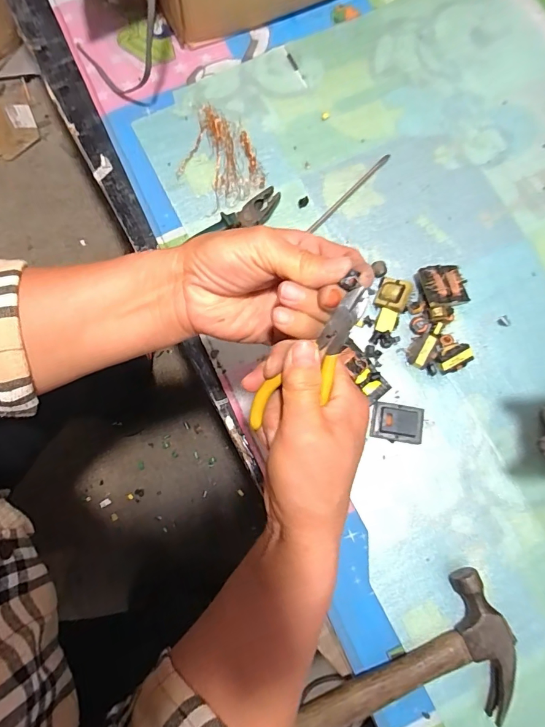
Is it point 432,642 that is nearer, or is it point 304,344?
point 304,344

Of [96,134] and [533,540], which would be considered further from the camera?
[96,134]

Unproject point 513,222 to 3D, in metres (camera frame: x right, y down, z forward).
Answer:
(0.316, -0.185, 0.544)

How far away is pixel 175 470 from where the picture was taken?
75.7 cm

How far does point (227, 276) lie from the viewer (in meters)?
0.248

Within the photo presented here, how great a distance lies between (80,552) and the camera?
714 millimetres

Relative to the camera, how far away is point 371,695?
0.406 metres

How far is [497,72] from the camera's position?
588 mm

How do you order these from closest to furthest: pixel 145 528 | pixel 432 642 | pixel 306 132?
1. pixel 432 642
2. pixel 306 132
3. pixel 145 528

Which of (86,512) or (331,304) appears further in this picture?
(86,512)

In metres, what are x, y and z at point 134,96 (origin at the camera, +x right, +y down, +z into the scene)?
(-0.193, -0.373, 0.578)

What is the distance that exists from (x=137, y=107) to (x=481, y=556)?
71.7cm

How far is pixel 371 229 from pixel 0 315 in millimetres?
438

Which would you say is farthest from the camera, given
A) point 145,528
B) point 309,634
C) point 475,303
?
point 145,528

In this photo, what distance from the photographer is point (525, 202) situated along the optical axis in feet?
1.800

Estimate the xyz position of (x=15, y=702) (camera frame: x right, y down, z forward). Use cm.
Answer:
(-13.5, 17.8, 21.7)

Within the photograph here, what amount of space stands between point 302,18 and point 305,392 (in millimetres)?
656

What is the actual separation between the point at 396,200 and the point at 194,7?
374 millimetres

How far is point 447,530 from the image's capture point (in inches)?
17.93

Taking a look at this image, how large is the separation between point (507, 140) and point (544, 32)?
0.198 metres

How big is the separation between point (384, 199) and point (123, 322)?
42.1 centimetres

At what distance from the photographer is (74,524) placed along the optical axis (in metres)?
0.722

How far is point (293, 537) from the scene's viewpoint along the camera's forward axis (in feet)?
0.765
